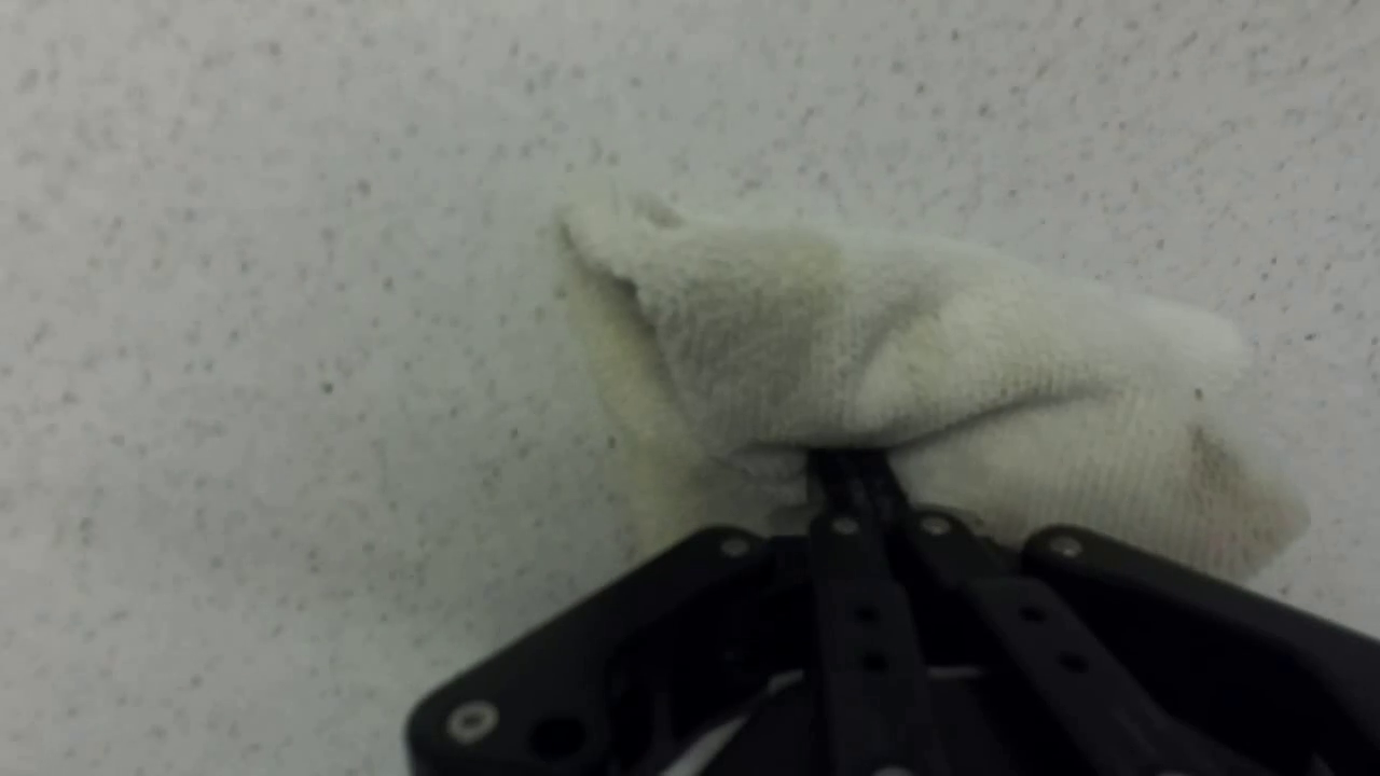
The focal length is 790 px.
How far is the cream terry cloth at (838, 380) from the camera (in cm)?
15.4
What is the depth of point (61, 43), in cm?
12.9
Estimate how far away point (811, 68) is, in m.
0.150
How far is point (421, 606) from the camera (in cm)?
17.0
